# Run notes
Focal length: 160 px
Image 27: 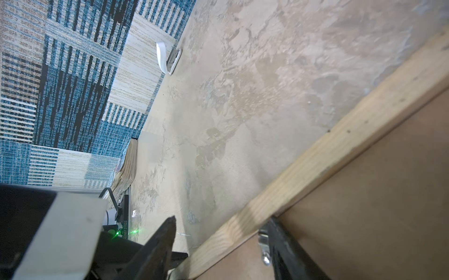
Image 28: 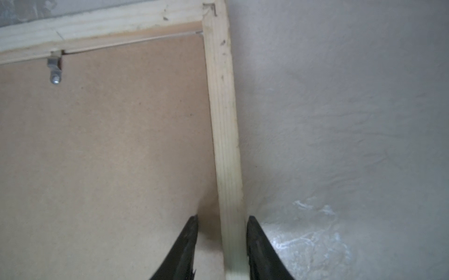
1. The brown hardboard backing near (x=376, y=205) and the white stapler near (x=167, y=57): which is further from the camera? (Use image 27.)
white stapler
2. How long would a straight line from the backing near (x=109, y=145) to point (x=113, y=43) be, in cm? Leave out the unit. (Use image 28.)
6.1
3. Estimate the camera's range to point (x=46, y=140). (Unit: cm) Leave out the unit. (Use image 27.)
49.1
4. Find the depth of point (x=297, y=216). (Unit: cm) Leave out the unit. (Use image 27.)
9.8
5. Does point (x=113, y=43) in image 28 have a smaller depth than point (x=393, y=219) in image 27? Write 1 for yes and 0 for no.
0
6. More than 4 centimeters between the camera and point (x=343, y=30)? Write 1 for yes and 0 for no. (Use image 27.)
1
